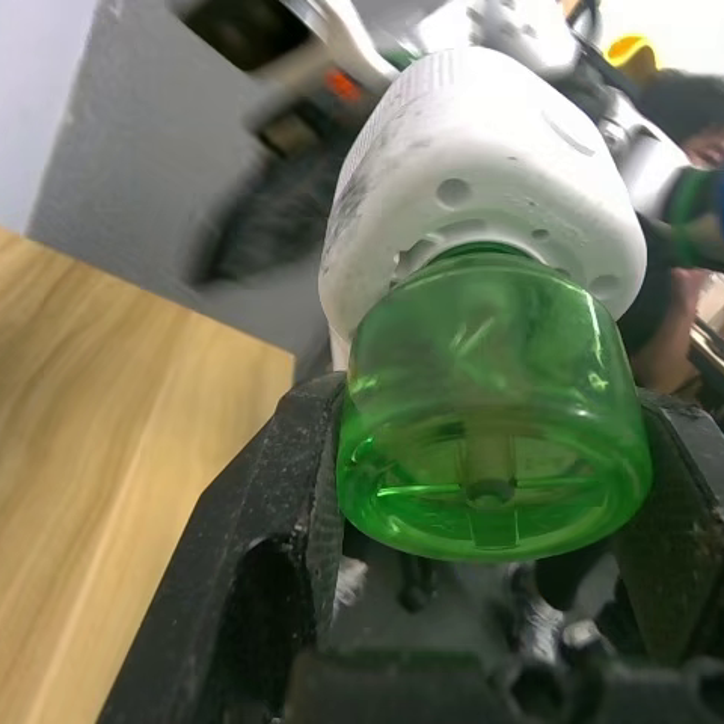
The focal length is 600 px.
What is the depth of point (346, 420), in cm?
8.3
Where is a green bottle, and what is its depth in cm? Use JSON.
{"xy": [495, 444], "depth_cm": 7.4}
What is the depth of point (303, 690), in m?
0.051
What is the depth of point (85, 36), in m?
0.600
